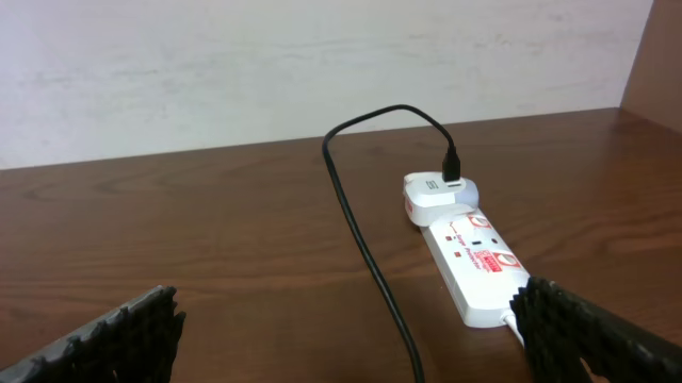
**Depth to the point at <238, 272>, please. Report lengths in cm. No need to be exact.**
35 centimeters

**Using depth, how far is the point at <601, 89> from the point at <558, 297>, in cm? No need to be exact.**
71 centimeters

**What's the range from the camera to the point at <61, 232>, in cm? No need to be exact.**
43 centimeters

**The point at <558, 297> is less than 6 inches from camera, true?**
yes

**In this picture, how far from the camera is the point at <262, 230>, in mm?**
403 millimeters

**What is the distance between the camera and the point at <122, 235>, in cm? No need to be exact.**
42 centimeters

